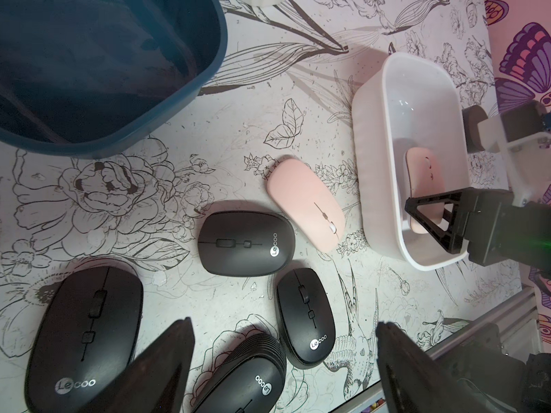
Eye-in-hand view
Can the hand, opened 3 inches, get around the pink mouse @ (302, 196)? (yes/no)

yes

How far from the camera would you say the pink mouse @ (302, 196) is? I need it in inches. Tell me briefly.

It's about 9.8 inches away.

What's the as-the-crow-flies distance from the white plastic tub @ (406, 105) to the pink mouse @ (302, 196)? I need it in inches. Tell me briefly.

I get 9.6 inches.

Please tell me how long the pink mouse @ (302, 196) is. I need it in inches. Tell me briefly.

My estimate is 4.3 inches.

